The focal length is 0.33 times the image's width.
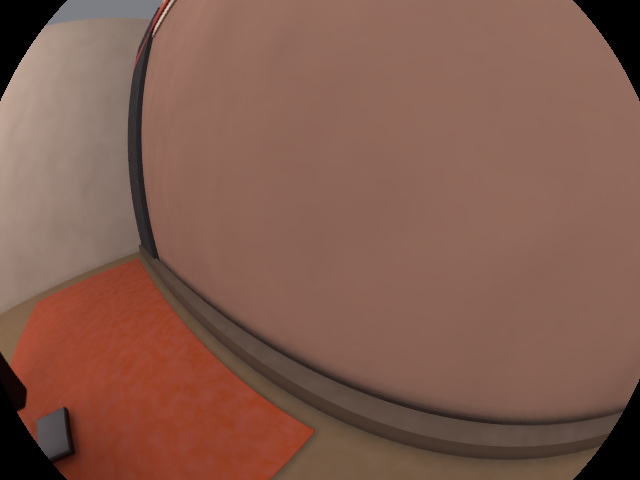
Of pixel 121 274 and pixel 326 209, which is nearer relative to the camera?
pixel 326 209

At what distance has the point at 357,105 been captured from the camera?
0.222 meters

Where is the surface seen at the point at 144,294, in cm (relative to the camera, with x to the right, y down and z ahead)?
(-93.7, 29.1, 82.1)

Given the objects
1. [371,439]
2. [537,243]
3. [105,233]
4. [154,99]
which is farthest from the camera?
[105,233]

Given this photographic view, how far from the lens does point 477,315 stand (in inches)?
8.14

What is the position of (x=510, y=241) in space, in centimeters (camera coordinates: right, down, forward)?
(21.2, 0.2, 16.6)

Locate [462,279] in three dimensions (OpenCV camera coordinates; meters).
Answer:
(0.172, 0.048, 0.211)

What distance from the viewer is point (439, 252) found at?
22.1 cm

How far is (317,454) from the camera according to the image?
262 mm

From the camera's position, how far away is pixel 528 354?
16.2cm

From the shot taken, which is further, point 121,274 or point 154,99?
point 121,274

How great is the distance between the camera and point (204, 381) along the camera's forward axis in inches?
16.55

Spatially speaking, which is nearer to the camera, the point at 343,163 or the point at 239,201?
the point at 343,163

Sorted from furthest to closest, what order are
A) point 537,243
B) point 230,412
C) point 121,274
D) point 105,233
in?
point 105,233, point 121,274, point 230,412, point 537,243

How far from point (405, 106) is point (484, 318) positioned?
27.9 centimetres

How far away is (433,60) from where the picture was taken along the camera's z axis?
0.151m

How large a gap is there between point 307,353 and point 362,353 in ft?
0.497

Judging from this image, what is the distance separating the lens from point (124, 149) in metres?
1.244

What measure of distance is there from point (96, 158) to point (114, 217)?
60.5cm

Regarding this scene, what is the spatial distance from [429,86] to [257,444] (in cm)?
65.2

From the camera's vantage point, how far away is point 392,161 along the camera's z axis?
22.3cm

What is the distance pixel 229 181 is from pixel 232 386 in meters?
0.506

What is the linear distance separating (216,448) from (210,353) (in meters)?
0.319
